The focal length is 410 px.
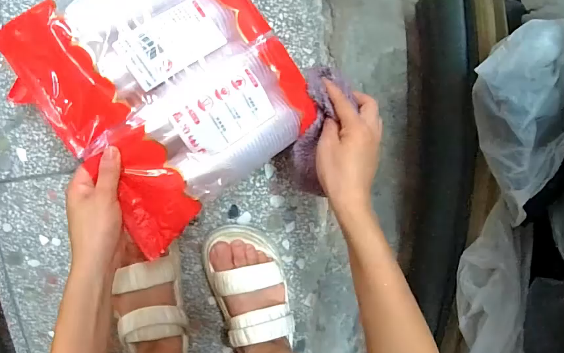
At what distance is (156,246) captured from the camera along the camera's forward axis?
39.9 centimetres

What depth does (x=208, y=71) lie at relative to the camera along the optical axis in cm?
38.4

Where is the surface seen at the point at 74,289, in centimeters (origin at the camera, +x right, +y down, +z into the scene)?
(-18.7, 10.0, 32.3)

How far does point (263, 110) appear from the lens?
41.2cm

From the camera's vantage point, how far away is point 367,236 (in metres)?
0.394

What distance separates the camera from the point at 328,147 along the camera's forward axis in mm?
413

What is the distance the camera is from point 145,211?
390mm

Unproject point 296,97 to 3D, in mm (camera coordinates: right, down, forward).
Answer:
(18, -85, 436)

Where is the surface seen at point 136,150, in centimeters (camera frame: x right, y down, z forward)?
(-13.9, -2.7, 37.6)

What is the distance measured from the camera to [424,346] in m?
0.361

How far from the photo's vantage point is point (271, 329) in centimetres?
52.4

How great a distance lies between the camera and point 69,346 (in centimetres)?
30.1

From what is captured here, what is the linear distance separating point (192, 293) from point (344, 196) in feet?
0.993
